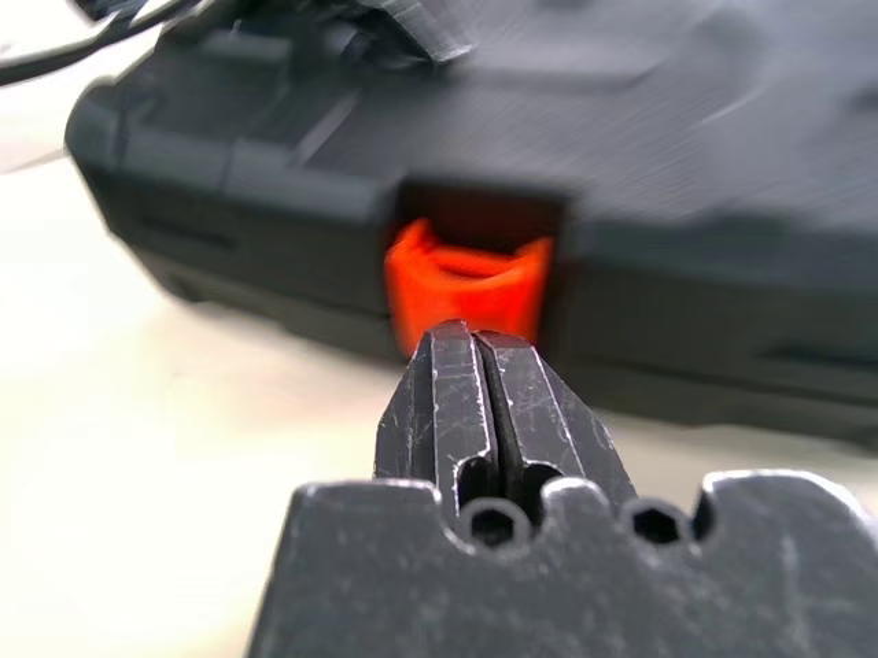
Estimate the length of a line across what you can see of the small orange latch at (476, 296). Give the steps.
Real span ~ 3.2 cm
Opposite edges: (387, 282), (539, 306)
Span in pixels = sqrt((539 - 387)**2 + (306 - 282)**2) = 154 px
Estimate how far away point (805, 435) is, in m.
0.126
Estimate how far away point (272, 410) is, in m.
0.149
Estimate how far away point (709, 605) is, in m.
0.041
